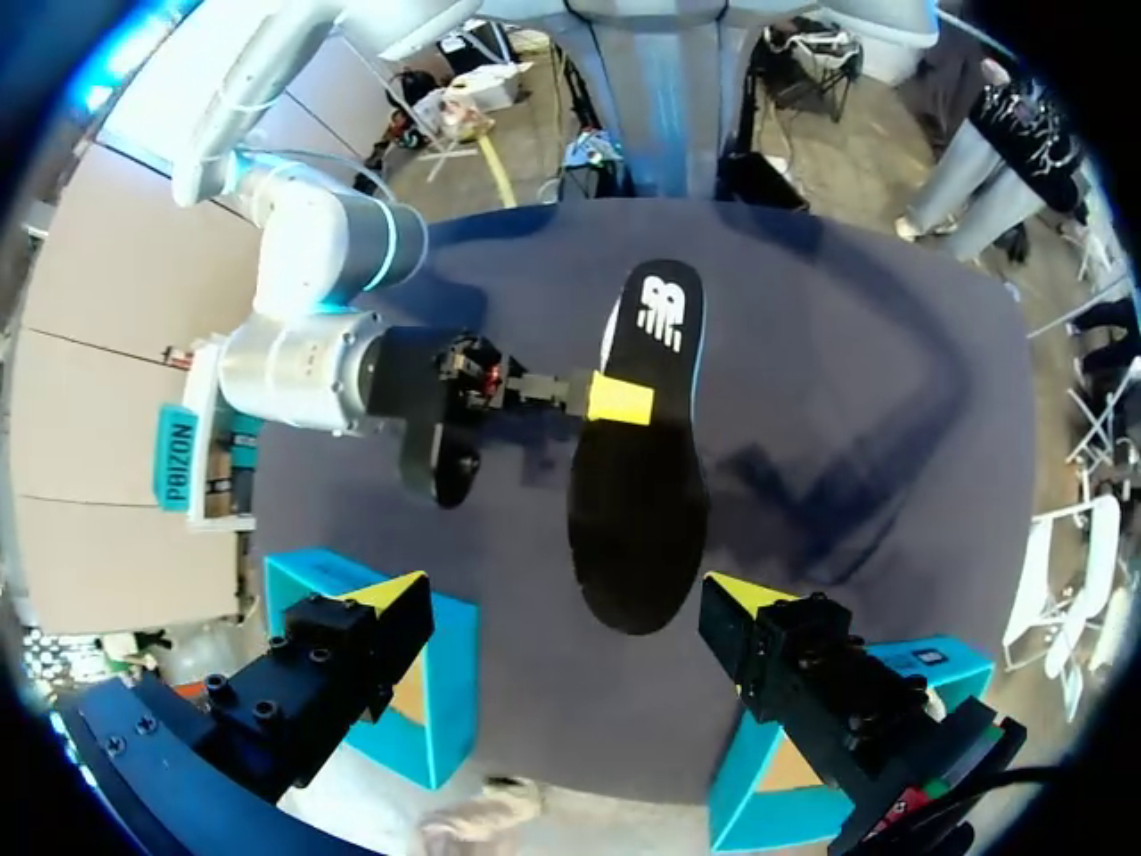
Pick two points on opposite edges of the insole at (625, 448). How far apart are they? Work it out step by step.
Real size ≈ 7.2 cm
Endpoints: (576, 448), (694, 448)
Size in the image = 694 - 576 = 118 px
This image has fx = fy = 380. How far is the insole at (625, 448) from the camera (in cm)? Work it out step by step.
Distance from the camera = focal length · real size / size in the image = 380 · 7.2 / 118 = 23.2 cm
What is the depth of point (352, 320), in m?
0.230
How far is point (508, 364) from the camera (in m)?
0.217
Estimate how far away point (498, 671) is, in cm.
48.2
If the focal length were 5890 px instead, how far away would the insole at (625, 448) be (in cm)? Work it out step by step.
Distance from the camera = focal length · real size / size in the image = 5890 · 7.2 / 118 = 359.4 cm
